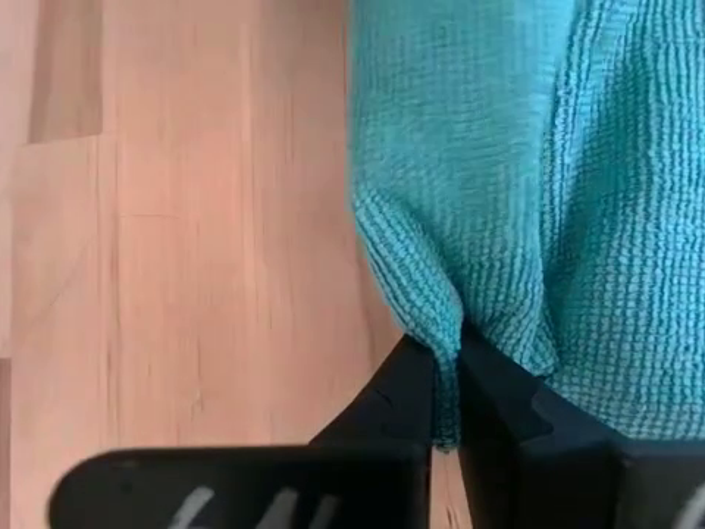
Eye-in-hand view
<question>Answer this for the image: pixel (541, 468) closer to the camera than pixel (639, 66)? (yes/no)</question>
<answer>yes</answer>
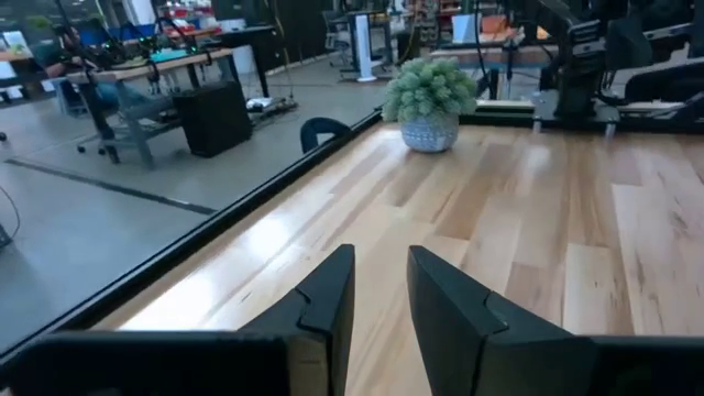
<question>Answer this for the image: pixel (444, 90) closer to the camera than pixel (26, 164)? (yes/no)</question>
<answer>yes</answer>
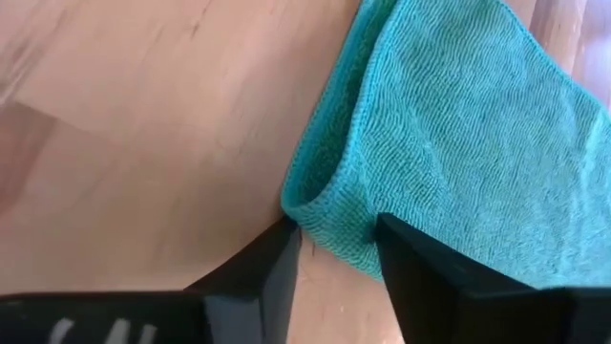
<question>Answer this for the image: pixel (35, 44) closer to the camera than pixel (518, 263)? (yes/no)</question>
<answer>yes</answer>
